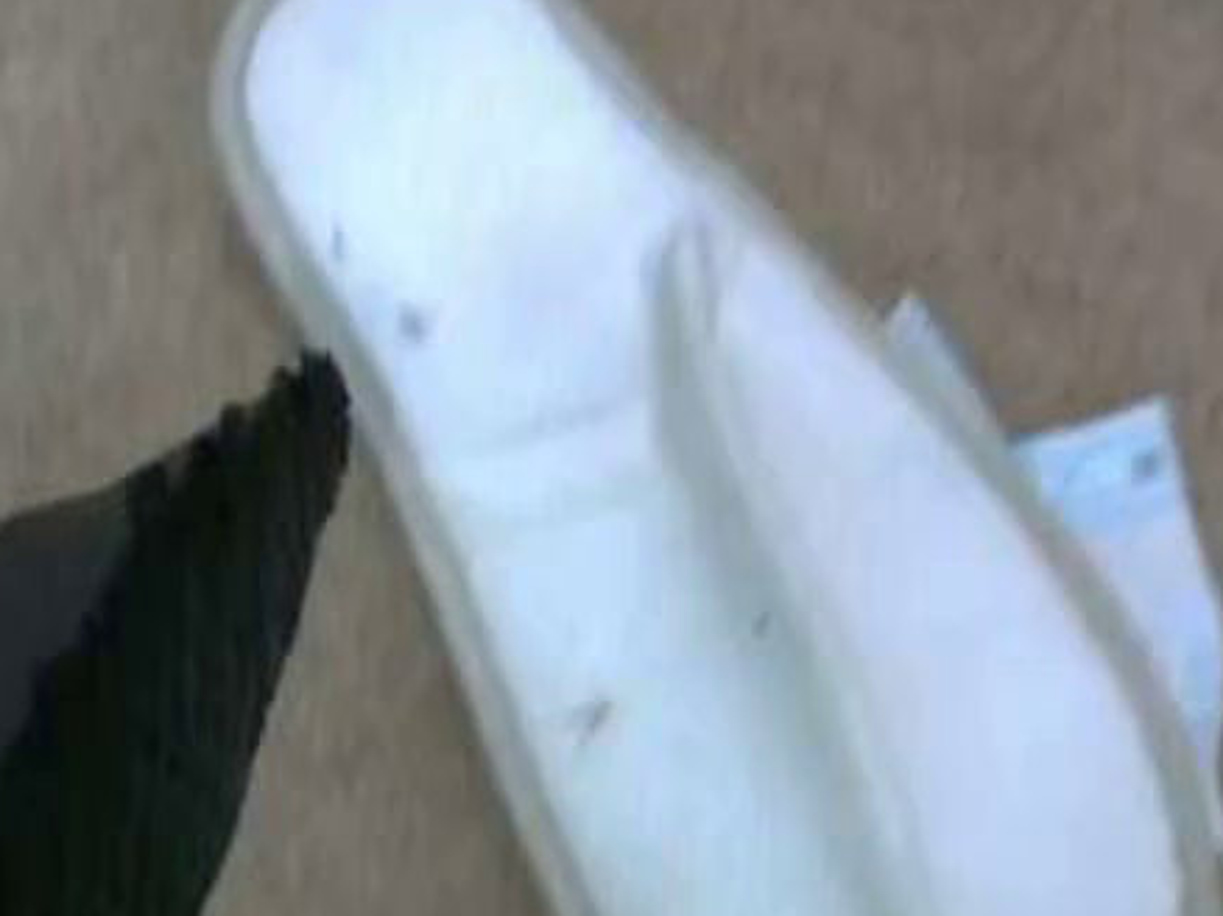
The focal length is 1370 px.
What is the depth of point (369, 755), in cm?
27.6
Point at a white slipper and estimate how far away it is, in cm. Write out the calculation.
Location: (710, 576)
Edges: (473, 702), (1010, 464)
Apparent size = √((1010 − 473)² + (702 − 464)²) = 587 px
Real size ≈ 11.6 cm
Distance from the camera = focal length × real size / apparent size = 1370 × 11.6 / 587 = 27.1 cm
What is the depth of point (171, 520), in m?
0.10
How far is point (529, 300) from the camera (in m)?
0.29
